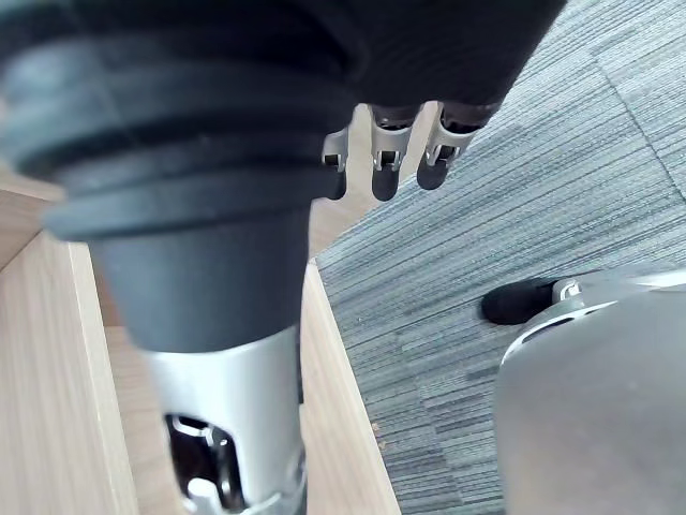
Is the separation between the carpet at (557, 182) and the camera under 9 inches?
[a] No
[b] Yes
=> [a]
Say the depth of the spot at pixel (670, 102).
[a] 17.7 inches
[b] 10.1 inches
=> [a]
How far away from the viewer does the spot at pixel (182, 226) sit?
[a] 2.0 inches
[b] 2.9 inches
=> [a]
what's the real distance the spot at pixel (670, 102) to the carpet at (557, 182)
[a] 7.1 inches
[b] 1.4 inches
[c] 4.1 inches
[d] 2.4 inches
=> [a]
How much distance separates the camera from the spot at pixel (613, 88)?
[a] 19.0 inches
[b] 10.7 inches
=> [a]
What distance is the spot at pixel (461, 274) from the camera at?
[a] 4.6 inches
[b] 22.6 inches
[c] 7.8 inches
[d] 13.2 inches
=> [b]
